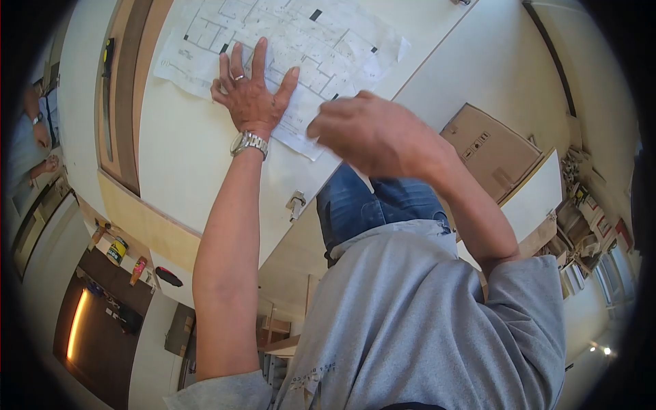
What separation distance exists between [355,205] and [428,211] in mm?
195

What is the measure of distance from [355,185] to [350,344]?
51.5cm

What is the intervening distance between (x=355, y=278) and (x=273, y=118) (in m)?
0.291

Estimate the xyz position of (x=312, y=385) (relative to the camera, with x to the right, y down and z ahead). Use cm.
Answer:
(-1.7, 17.8, 14.6)

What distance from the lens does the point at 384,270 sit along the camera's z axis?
294 mm

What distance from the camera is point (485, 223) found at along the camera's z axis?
8.67 inches

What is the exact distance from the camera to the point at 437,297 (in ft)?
0.726

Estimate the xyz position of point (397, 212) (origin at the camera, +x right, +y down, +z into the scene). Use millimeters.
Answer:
(171, 24, 508)

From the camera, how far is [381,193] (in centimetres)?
60.0

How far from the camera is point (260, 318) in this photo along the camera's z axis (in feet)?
12.267

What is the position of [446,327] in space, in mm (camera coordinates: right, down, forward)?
(126, 134, 171)

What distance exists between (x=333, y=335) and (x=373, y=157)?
200 mm

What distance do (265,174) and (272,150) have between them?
6.0 cm

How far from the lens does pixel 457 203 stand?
0.709 feet

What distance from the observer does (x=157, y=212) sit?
52.2cm

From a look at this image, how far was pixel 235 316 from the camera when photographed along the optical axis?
0.612 ft

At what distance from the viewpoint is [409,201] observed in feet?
1.734

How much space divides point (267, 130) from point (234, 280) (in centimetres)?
24.6
